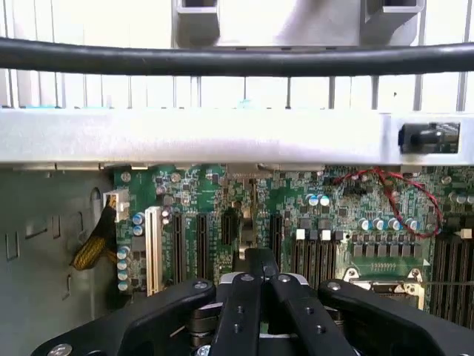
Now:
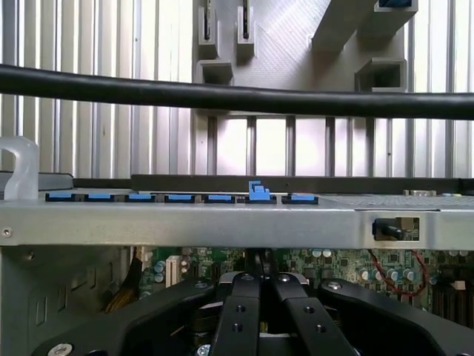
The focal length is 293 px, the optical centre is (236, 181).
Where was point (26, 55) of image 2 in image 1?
out of view
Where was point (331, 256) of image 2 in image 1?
[329, 205]
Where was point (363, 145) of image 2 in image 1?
[367, 83]
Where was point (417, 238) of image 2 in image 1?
[455, 149]
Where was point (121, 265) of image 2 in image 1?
[93, 216]
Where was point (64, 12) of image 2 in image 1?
out of view
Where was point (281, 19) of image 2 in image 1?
out of view
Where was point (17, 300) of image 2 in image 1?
out of view
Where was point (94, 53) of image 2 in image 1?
out of view
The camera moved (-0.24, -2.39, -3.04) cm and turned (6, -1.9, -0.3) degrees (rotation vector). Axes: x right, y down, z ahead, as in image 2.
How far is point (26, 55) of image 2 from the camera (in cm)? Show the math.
Match in image 1: out of view, so can't triangulate
Depth ≈ 29.9 cm
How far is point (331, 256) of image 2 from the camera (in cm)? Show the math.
Match in image 1: (329, 205)
Lens distortion: small
With the camera's turn undone = (329, 205) rotated by (-6, 1.9, 0.3) degrees = (341, 237)
Disparity in y = 237 − 256 = -19 px
Pixels from centre = 237 − 181 = 56 px
Depth = (focal length × move down − pixels from centre × move ahead) ÷ disparity = (293 × (-2.39) − 56 × (-3.04)) ÷ (-19) = (-700.27 − (-170.24)) ÷ (-19) = -530.03 ÷ (-19) = 27.9 cm
